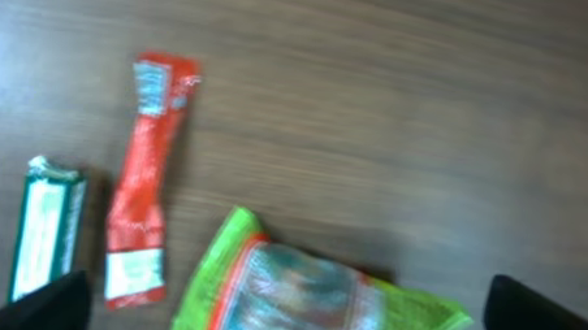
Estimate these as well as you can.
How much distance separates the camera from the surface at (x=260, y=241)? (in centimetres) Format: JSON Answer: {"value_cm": 24.3}
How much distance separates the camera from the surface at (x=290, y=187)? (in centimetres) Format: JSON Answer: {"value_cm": 27.0}
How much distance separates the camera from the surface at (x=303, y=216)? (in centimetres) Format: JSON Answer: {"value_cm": 27.2}
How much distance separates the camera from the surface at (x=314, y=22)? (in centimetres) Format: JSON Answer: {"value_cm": 26.6}
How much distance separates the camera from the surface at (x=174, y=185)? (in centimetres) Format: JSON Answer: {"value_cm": 25.8}
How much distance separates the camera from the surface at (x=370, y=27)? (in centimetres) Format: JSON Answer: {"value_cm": 27.2}
